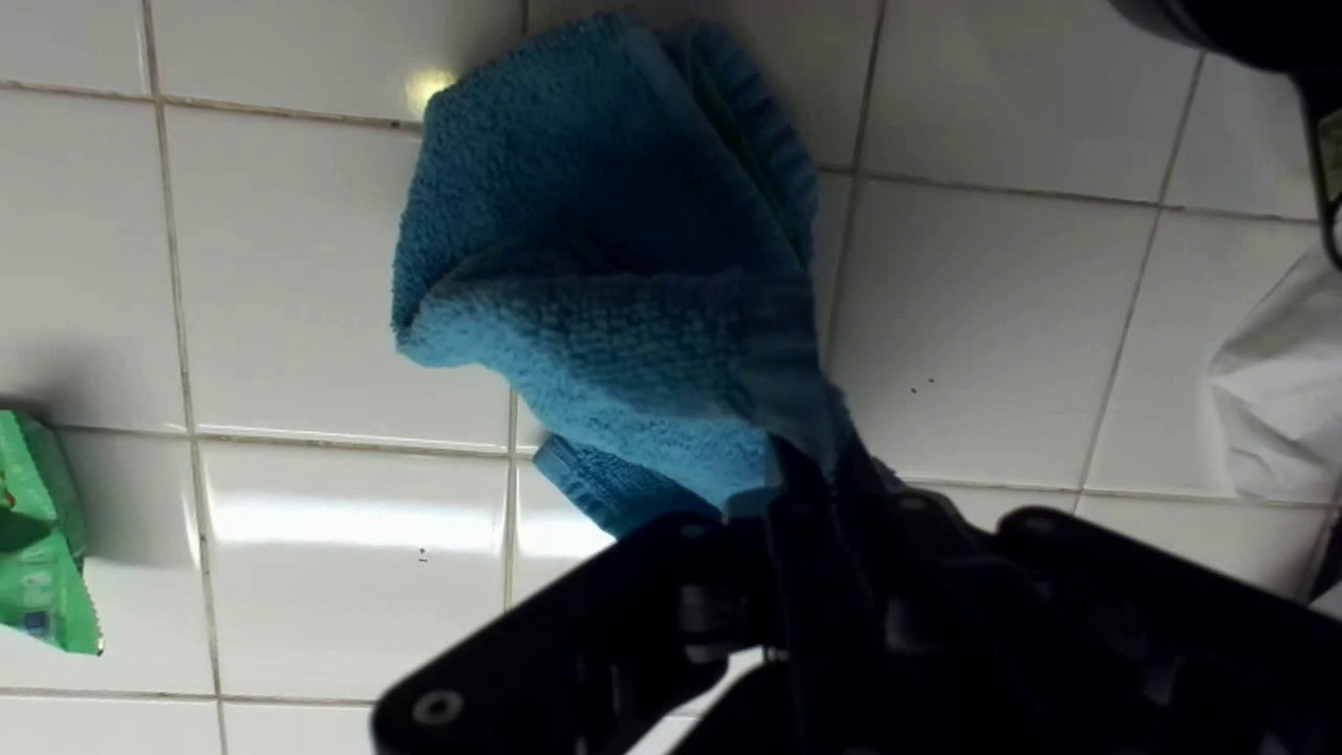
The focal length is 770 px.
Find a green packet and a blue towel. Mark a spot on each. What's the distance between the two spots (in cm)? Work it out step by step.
Green packet: pixel (44, 594), depth: about 25.4 cm
Blue towel: pixel (603, 250), depth: about 22.2 cm
Difference across the image: about 21.7 cm
Depth difference = 25.4 - 22.2 = 3.2 cm
Straight-line distance = sqrt(difference across the image^2 + depth difference^2) = sqrt(21.7^2 + 3.2^2) = 21.9 cm
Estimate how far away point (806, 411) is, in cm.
14.9
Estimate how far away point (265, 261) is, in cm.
25.6
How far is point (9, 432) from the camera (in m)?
0.245
